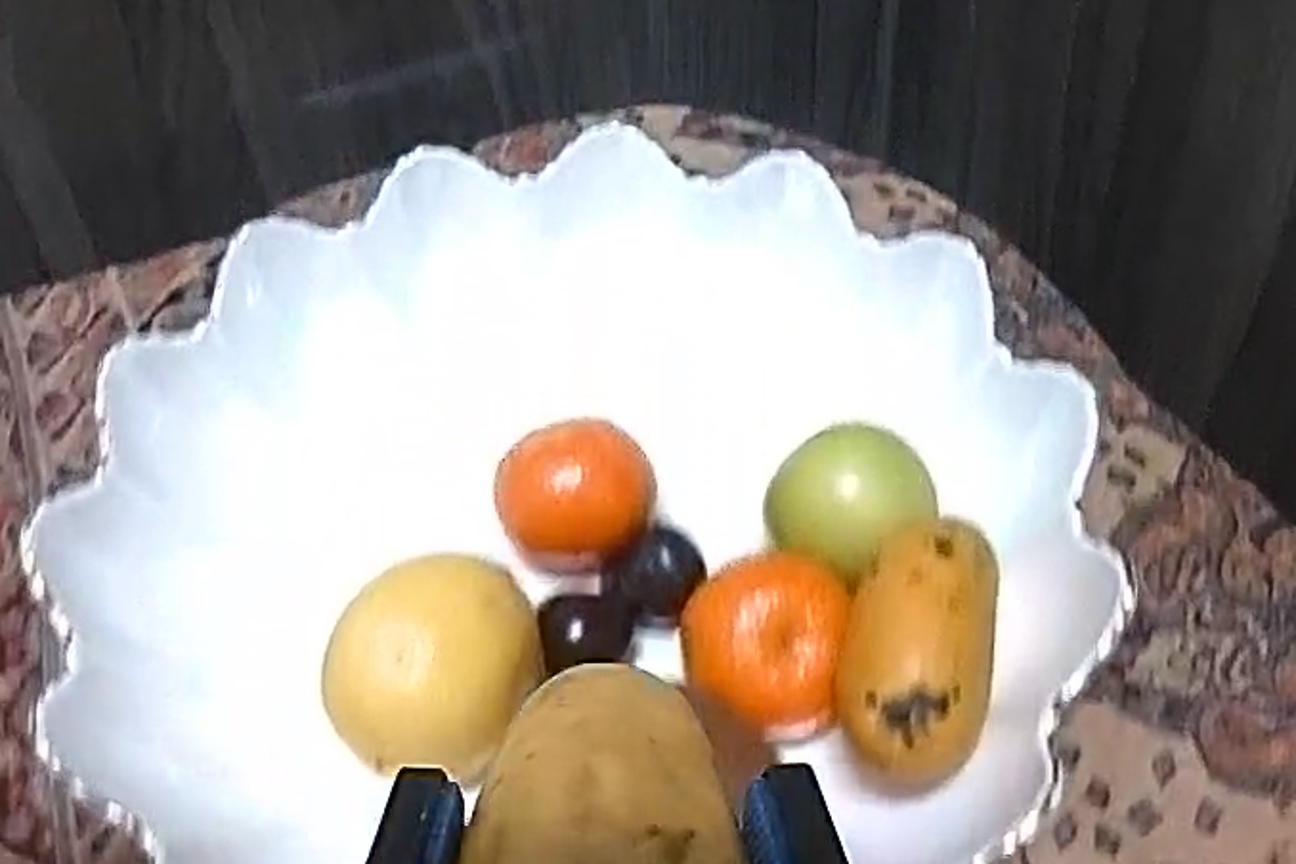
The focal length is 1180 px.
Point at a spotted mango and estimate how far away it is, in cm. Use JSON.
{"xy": [920, 648], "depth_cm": 25.5}
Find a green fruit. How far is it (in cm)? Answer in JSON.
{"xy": [853, 501], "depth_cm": 30.4}
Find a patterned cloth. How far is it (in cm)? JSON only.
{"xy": [1254, 763], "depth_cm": 29.5}
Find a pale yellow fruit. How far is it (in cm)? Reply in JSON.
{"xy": [427, 662], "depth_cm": 27.7}
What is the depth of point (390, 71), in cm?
50.7
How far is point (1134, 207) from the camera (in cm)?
44.3
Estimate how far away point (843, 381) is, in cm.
35.7
